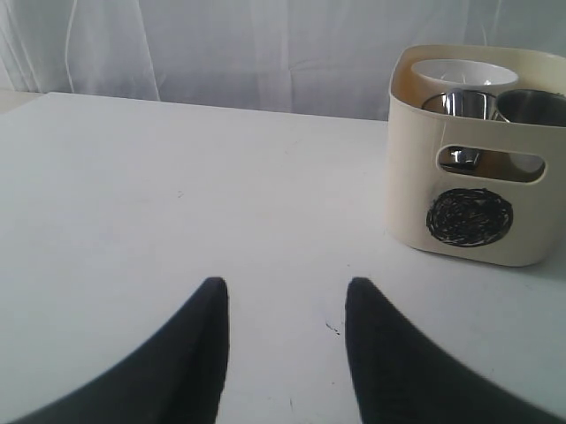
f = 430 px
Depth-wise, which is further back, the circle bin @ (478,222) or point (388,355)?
the circle bin @ (478,222)
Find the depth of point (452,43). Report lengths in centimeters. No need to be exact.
~63 centimeters
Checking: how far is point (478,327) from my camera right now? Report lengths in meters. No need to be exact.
~0.37 meters
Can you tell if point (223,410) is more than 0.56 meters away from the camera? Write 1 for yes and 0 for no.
0
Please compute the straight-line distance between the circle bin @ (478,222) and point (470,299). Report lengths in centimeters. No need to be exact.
~7 centimeters
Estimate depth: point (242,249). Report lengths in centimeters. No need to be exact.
~45 centimeters
